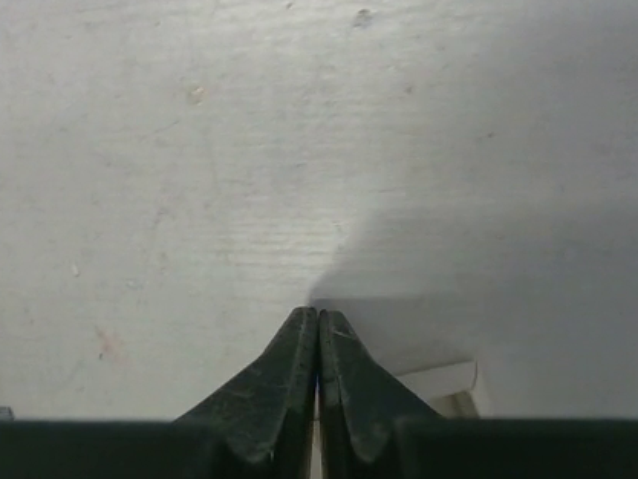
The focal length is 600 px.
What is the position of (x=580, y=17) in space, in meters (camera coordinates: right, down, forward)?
(0.051, -0.043, 0.116)

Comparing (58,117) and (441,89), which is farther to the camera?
(58,117)

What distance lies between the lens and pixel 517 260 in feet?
0.44

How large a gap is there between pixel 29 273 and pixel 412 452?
16.4 centimetres

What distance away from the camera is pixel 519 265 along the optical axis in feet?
0.44

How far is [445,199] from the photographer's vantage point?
134 millimetres

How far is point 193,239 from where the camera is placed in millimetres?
154

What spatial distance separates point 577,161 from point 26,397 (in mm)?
169

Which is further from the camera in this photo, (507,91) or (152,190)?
(152,190)

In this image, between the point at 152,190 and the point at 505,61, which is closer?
the point at 505,61

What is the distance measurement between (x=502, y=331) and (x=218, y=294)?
7.1 centimetres

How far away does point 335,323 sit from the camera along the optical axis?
0.13 metres

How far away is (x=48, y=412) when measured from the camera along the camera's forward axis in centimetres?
18.5

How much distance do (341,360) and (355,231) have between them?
4.4cm

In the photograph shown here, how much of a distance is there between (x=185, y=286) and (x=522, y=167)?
88 millimetres

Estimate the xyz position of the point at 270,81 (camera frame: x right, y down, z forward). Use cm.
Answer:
(-1.1, -3.6, 13.7)

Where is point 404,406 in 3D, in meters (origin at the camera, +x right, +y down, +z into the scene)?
(0.012, 0.024, 0.085)

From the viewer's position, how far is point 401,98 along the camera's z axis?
0.427ft

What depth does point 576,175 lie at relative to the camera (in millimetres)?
125

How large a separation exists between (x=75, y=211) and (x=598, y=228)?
12.9 cm

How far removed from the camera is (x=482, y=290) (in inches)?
5.40
